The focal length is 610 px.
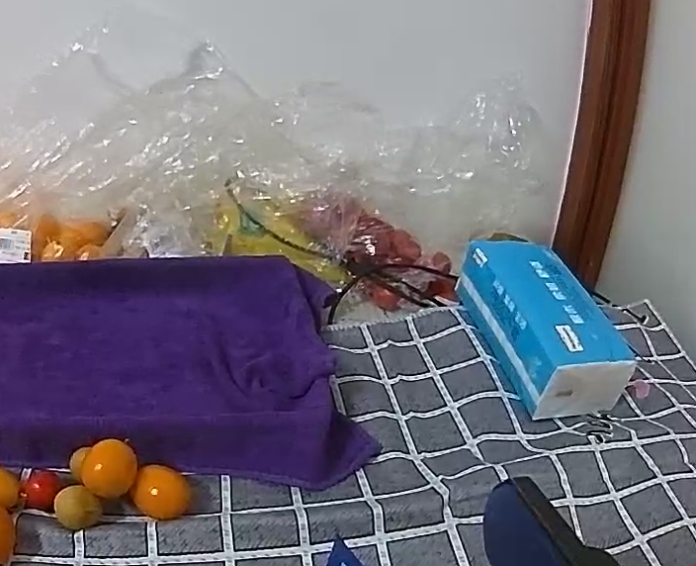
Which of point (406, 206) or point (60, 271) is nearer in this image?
point (60, 271)

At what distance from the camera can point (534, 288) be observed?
469 mm

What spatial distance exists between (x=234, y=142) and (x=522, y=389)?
0.33 m

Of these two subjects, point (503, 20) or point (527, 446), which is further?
point (503, 20)

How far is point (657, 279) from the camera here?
2.060 ft

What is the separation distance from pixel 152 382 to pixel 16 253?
8.80 inches

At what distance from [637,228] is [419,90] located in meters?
0.30

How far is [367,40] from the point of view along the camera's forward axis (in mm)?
609

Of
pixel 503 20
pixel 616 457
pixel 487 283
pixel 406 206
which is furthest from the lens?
pixel 503 20

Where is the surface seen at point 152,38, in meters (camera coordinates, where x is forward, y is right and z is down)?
(0.557, -0.188, -0.250)

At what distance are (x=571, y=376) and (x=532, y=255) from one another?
0.428ft

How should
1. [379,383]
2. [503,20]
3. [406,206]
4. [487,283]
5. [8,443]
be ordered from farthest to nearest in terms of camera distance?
1. [503,20]
2. [406,206]
3. [487,283]
4. [379,383]
5. [8,443]

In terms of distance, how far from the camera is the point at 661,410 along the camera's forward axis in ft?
1.51

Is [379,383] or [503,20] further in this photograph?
[503,20]

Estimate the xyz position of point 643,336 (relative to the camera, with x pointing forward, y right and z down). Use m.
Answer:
(0.562, 0.300, 0.050)

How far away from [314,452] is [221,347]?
5.63 inches

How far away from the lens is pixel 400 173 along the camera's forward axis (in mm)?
568

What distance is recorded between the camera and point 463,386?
1.477 feet

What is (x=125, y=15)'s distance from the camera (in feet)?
1.77

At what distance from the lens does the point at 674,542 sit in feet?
1.07

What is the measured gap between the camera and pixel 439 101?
658 mm

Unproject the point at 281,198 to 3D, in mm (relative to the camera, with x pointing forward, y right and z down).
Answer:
(543, -59, -76)

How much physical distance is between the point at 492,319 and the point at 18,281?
40.7cm
